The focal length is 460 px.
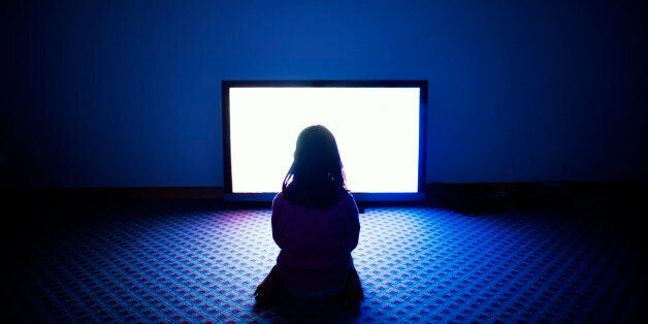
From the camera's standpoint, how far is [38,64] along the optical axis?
334cm

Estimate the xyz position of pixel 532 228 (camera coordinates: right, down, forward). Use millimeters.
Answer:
(1282, 408, 2852)

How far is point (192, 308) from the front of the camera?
1851 mm

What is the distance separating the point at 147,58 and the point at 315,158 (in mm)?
2134

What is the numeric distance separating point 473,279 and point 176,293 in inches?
51.8

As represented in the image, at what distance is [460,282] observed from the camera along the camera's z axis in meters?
2.10

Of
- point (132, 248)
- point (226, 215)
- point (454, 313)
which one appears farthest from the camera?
point (226, 215)

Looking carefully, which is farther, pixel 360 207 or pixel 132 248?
pixel 360 207

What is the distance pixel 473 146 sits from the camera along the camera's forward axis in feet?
11.7

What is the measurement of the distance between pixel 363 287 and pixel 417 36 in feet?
6.82

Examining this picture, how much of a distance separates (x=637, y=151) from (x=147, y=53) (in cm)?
384

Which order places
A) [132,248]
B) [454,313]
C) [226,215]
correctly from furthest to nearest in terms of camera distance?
[226,215] → [132,248] → [454,313]

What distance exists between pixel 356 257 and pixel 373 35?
5.73 ft

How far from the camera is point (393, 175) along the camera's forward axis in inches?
128

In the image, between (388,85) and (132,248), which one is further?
(388,85)

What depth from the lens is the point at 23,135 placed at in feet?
11.3

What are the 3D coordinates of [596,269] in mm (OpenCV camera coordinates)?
(1299, 513, 2213)

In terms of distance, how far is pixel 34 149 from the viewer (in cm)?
345

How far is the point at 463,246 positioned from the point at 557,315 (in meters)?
0.80

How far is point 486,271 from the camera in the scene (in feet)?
7.23

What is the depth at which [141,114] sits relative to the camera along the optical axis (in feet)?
11.2

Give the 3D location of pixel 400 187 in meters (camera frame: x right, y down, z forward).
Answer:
(0.54, 0.18, 3.26)

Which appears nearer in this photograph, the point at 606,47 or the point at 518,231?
the point at 518,231
